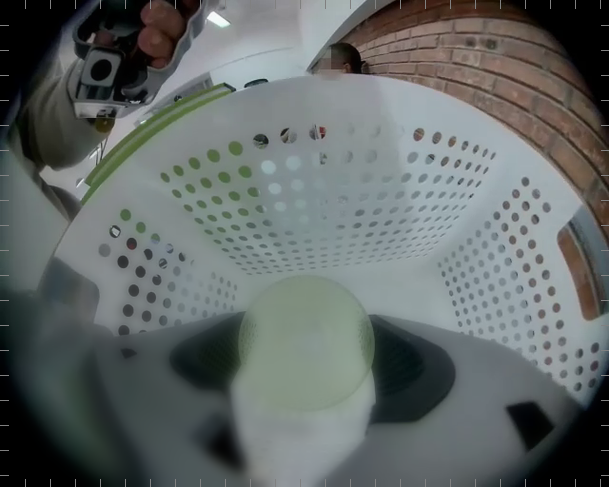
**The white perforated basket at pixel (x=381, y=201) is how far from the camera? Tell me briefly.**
4.8 inches, roughly.

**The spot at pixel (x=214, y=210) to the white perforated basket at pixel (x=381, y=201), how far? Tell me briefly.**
6.1 inches

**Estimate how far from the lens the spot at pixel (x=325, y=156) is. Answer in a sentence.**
I'd say 3.6 inches.

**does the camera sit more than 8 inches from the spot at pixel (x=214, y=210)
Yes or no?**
No

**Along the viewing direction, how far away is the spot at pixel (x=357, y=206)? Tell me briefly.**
Close to 4.9 inches.

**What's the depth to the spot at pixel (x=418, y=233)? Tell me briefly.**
Roughly 6.1 inches from the viewpoint.

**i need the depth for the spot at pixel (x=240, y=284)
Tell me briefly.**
7.3 inches.

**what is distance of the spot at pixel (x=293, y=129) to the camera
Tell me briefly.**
Estimated at 3.0 inches.

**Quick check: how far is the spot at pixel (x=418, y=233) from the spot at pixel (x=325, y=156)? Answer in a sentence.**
That's roughly 5.9 inches.

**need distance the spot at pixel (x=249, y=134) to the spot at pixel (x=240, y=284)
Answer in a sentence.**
That's roughly 6.8 inches.

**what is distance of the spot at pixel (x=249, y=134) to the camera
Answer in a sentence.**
The depth is 3.0 inches.

